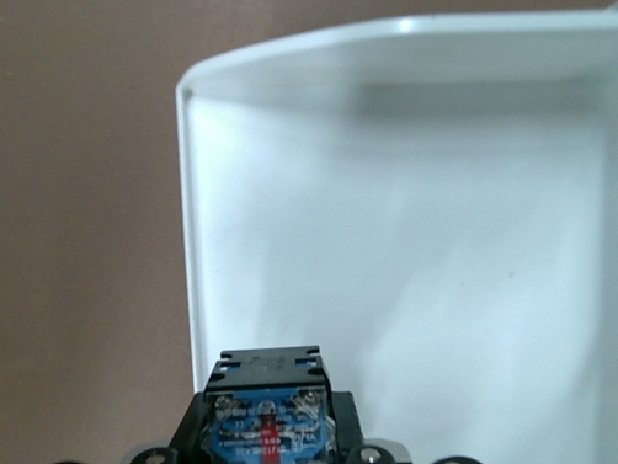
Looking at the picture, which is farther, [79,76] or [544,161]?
[79,76]

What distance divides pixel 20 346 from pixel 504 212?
272mm

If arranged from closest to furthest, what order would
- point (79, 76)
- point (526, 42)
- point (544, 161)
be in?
point (526, 42)
point (544, 161)
point (79, 76)

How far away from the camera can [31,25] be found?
26.2cm

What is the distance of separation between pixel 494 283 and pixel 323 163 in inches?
3.54

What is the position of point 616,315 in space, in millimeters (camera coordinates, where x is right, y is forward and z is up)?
(135, 209, -37)

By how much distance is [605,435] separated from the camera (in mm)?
215

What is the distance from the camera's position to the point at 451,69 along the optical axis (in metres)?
0.190

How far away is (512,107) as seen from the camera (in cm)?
19.8

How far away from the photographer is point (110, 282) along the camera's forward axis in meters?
0.273

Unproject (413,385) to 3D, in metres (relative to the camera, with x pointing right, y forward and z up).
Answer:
(0.046, 0.208, -0.068)

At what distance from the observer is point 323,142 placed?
197mm

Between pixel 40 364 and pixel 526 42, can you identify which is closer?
pixel 526 42

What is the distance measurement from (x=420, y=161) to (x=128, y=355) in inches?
7.81

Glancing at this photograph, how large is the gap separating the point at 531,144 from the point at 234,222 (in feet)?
0.420

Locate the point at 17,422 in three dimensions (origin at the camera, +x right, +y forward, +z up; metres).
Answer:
(-0.173, 0.276, -0.113)

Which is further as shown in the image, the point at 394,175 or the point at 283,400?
the point at 394,175

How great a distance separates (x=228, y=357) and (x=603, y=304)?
16.6 centimetres

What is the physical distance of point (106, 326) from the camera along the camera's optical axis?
0.900 ft

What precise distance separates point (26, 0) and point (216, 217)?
18.0cm

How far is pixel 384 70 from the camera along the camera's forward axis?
19.1 centimetres

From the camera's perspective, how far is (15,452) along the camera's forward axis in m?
0.277

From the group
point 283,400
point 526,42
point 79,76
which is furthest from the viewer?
point 79,76
